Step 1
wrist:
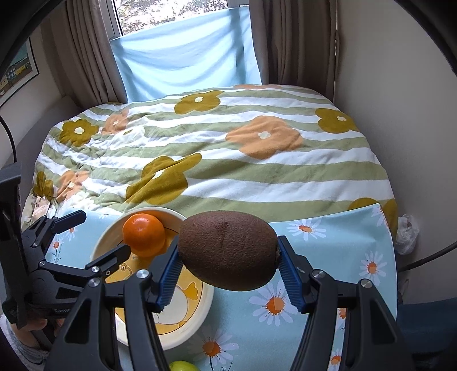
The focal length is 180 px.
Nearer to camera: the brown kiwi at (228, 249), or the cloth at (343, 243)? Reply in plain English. When the brown kiwi at (228, 249) and the cloth at (343, 243) are compared by distance to the camera, the closer is the brown kiwi.
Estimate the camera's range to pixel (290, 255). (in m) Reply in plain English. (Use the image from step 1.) The camera is separated from pixel (290, 255) by 0.09 metres.
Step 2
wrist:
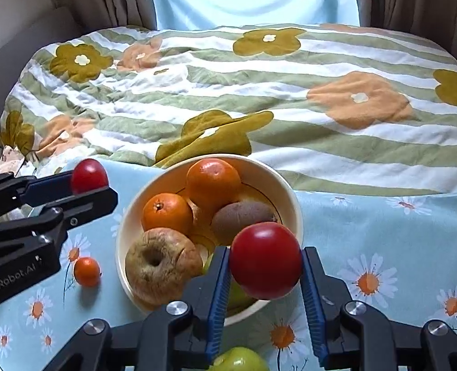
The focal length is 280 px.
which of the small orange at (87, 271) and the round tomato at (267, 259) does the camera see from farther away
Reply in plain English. Checking the small orange at (87, 271) against the round tomato at (267, 259), the farther from the camera turns out to be the small orange.
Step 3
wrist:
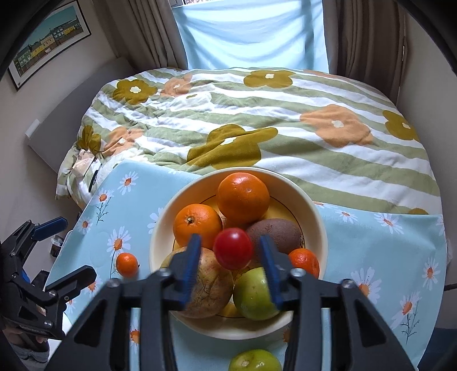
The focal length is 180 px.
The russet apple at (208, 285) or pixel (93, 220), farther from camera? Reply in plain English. Of the russet apple at (208, 285) and pixel (93, 220), the more distant from the viewpoint is pixel (93, 220).
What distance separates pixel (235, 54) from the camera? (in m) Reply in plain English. Looking through the camera, pixel (235, 54) is about 1.04 metres away.
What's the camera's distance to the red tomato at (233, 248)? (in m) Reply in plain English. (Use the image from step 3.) The red tomato at (233, 248) appears at a camera distance of 0.11 metres.
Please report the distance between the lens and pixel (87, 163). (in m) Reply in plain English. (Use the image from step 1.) Relative to the camera, pixel (87, 163) sits at a depth of 0.73 metres.
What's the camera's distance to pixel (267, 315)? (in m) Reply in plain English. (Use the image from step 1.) Relative to the camera, pixel (267, 315) sits at a depth of 0.17 metres.
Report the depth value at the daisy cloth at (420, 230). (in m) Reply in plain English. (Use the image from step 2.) The distance from the camera to the daisy cloth at (420, 230) is 0.25 metres.
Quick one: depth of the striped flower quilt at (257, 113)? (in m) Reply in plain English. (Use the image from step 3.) The image puts the striped flower quilt at (257, 113) at a depth of 0.63 metres.
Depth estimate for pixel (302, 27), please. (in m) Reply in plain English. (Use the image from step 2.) Pixel (302, 27) has a depth from the camera of 0.97 metres.
